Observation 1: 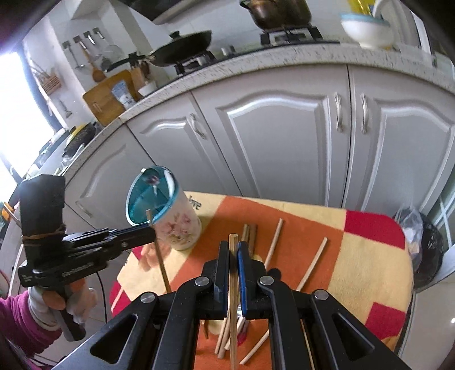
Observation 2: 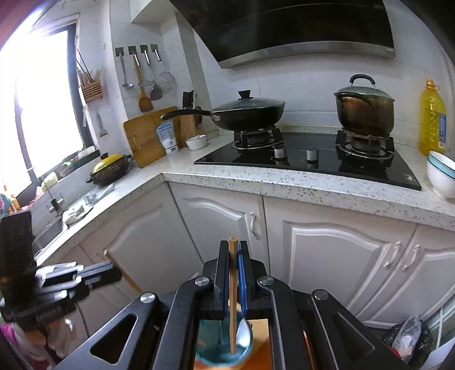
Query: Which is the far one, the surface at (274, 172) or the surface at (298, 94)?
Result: The surface at (298, 94)
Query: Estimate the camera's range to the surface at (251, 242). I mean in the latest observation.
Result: 614 mm
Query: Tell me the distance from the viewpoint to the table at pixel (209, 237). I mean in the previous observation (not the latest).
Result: 348 mm
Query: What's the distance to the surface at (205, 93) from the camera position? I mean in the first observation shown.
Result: 443 mm
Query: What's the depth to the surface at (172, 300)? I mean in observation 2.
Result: 69 mm
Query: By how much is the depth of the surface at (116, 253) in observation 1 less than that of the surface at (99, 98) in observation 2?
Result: 591 mm
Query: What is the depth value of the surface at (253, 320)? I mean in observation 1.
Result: 216 mm
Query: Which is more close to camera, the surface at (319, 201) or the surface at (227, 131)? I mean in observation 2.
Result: The surface at (319, 201)
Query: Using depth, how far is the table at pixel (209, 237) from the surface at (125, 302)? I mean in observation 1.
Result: 261 mm
